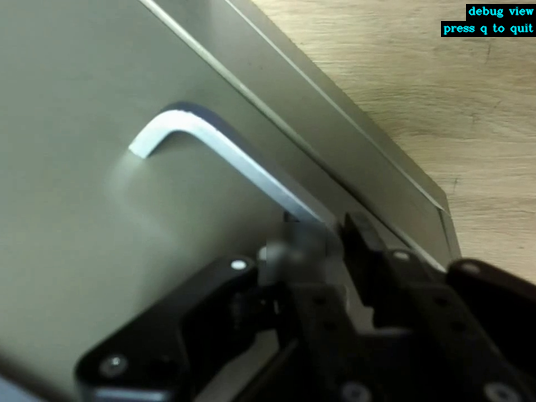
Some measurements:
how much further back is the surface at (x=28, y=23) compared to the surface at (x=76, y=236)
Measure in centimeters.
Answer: The gap is 3.0 cm.
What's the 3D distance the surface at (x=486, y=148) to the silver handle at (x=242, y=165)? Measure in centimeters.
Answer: Roughly 29.5 cm.
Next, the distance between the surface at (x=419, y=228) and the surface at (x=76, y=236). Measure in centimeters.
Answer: ~25.1 cm
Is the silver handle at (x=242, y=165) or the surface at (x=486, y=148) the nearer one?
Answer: The silver handle at (x=242, y=165) is nearer.
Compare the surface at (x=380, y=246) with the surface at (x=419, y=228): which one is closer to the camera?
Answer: It looks like the surface at (x=380, y=246) is nearer.
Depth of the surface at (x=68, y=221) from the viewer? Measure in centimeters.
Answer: The depth is 12.4 cm.
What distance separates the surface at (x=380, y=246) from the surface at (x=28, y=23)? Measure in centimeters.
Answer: The distance is about 15.5 cm.
